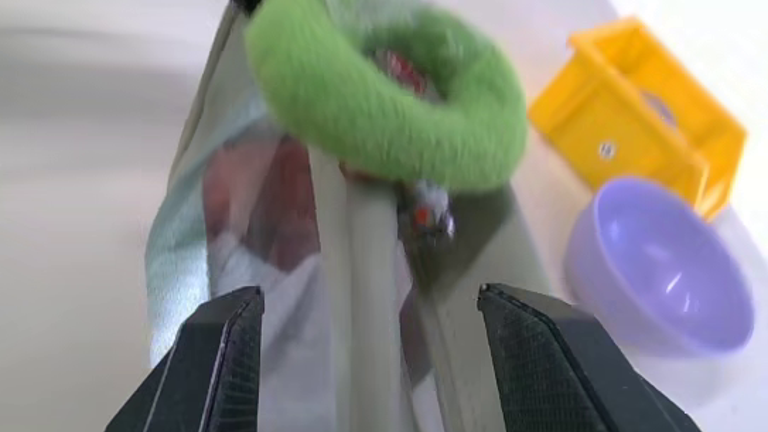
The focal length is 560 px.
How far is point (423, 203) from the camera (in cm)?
11.9
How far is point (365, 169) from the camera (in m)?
0.110
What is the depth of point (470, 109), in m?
0.120
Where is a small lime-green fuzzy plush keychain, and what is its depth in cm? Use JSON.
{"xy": [324, 89], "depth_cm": 10.4}
